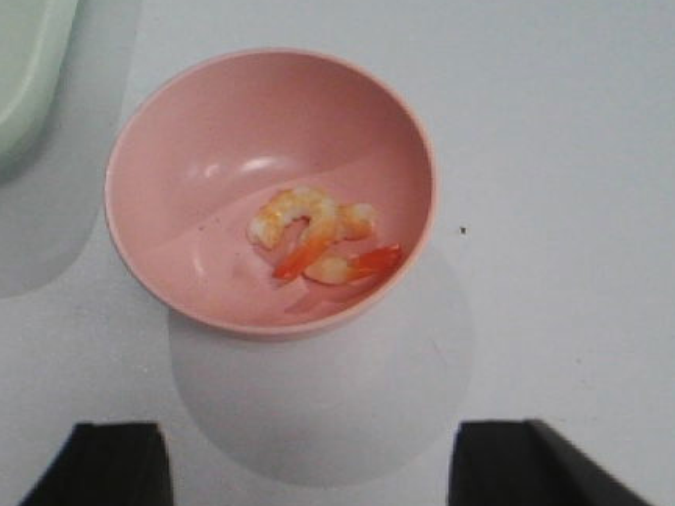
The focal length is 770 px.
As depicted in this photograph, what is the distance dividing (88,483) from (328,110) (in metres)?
0.281

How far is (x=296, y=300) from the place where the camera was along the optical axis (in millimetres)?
338

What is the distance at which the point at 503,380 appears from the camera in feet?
1.110

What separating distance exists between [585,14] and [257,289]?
9.57 inches

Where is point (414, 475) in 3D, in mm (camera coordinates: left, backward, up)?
(-32, -319, -92)

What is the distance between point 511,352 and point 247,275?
0.400ft

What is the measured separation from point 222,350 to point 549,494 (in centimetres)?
26.0

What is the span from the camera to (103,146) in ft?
1.267

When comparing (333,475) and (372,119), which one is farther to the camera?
(372,119)

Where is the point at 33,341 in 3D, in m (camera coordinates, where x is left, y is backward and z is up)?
(0.137, -0.339, -0.040)

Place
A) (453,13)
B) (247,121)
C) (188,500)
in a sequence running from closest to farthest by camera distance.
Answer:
(188,500)
(247,121)
(453,13)

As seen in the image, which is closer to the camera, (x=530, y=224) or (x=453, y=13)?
(x=530, y=224)

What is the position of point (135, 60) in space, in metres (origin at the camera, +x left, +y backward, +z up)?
(0.109, -0.411, 0.103)

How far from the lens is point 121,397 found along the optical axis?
32.9cm

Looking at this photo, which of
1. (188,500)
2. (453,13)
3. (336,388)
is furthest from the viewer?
(453,13)

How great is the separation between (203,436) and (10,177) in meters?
0.165

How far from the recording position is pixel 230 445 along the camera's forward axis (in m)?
0.321

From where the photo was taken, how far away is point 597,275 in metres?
0.363

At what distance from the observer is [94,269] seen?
1.168 ft

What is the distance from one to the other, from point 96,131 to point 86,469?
12.77 inches

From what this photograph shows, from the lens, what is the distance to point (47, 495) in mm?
87

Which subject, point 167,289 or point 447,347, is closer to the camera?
point 167,289

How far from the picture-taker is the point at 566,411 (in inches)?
13.12
